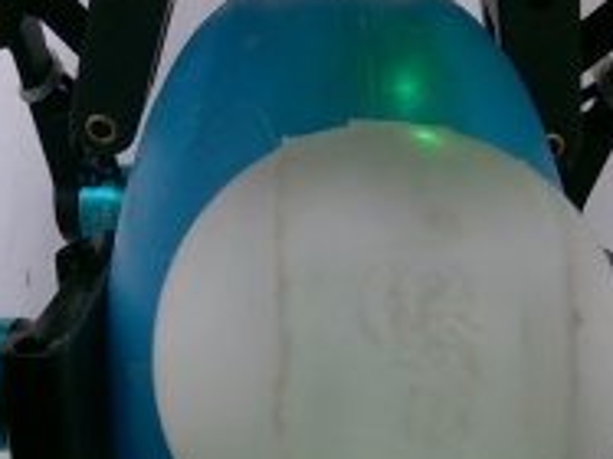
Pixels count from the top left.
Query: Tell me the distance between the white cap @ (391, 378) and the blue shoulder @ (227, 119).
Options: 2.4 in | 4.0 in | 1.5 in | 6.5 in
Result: 1.5 in
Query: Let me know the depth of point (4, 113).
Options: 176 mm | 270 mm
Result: 270 mm
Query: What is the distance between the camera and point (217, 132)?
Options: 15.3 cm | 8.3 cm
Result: 8.3 cm
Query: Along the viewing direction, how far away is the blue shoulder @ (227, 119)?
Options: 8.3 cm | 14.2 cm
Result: 8.3 cm
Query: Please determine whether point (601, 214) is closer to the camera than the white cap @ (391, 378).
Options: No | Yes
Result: No
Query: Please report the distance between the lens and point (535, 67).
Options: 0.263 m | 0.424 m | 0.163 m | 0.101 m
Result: 0.101 m
